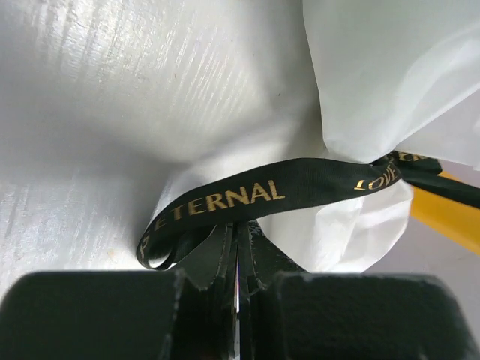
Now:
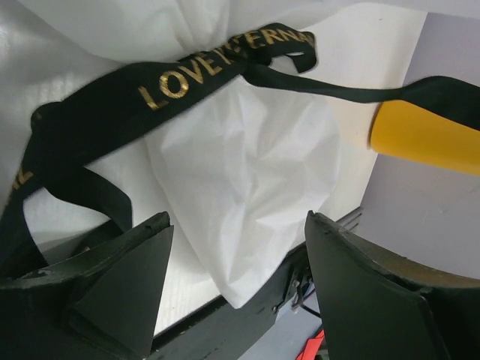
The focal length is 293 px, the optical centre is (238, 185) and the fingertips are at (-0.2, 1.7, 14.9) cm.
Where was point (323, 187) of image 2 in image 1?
[375, 252]
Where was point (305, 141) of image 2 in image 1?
[382, 217]
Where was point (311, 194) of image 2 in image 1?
[366, 255]
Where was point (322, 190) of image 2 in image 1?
[374, 254]
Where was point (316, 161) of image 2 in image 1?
[380, 232]
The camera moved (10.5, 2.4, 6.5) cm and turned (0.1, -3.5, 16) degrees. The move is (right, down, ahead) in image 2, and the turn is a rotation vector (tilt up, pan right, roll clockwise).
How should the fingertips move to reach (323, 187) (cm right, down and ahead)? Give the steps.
In image 1: (375, 252)
Lens distortion: small
With the camera's turn undone = (375, 252) rotated by (-0.1, 3.5, -16) degrees = (411, 211)
Shift in x = 411 - 323 = 88 px
Pixels from centre = 411 - 238 = 173 px
Depth = (focal length * move right - pixels from centre * move ahead) / shift = (293 * 10.5 - 173 * 6.5) / 88 = (3076.5 - 1124.5) / 88 = 1952 / 88 = 22.2 cm
Right of the camera = (x - centre x) * depth / focal length = (323 - 238) * 22.2 / 293 = 6.4 cm
Down from the camera = (y - centre y) * depth / focal length = (187 - 185) * 22.2 / 293 = 0.2 cm
Offset = (right, down, depth) - fingertips = (6.4, 0.2, 22.2) - (-0.2, 1.7, 14.9) = (6.6, -1.5, 7.3) cm
Is that point where the fingertips would close? no
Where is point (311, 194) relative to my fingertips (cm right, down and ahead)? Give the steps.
In image 1: (366, 255)
Lens distortion: small
With the camera's turn undone = (366, 255) rotated by (-0.1, 3.5, -16) degrees = (403, 216)
Shift in x = 403 - 311 = 92 px
Pixels from centre = 403 - 238 = 165 px
Depth = (focal length * move right - pixels from centre * move ahead) / shift = (293 * 10.5 - 165 * 6.5) / 92 = (3076.5 - 1072.5) / 92 = 2004 / 92 = 21.8 cm
Right of the camera = (x - centre x) * depth / focal length = (311 - 238) * 21.8 / 293 = 5.4 cm
Down from the camera = (y - centre y) * depth / focal length = (194 - 185) * 21.8 / 293 = 0.7 cm
Offset = (right, down, depth) - fingertips = (5.4, 0.7, 21.8) - (-0.2, 1.7, 14.9) = (5.6, -1.0, 6.9) cm
Is that point where the fingertips would close? no
